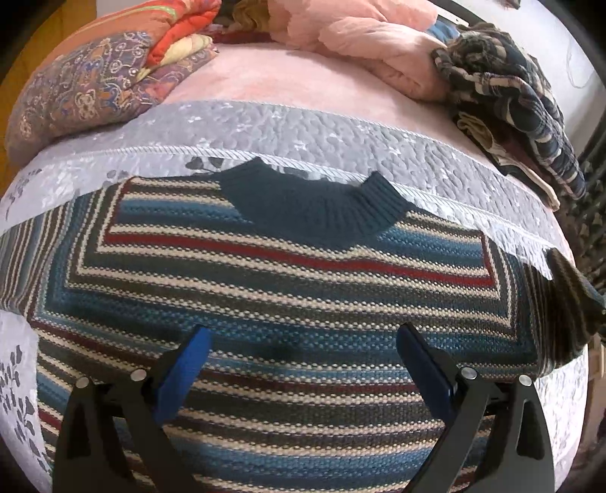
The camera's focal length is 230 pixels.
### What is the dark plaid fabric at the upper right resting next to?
A pale pink bundle of fabric

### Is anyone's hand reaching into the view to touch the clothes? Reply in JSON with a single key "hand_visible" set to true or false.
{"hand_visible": false}

### The bed at 341,128 is how far from the camera?
30.2 cm.

### The point at 463,215 is less than 46 cm from camera, true? Yes or no?
Yes.

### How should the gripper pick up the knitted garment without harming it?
Pinch a gathered fold of the fabric gently and lift slowly so the knit doesn't snag or stretch.

### depth of the sweater at 288,303
16.8 cm.

